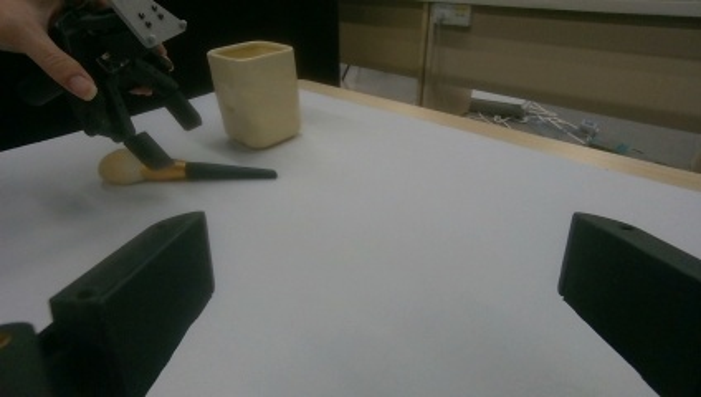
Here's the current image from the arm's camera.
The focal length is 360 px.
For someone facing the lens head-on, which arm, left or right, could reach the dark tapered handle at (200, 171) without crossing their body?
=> right
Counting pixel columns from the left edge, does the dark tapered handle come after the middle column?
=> no
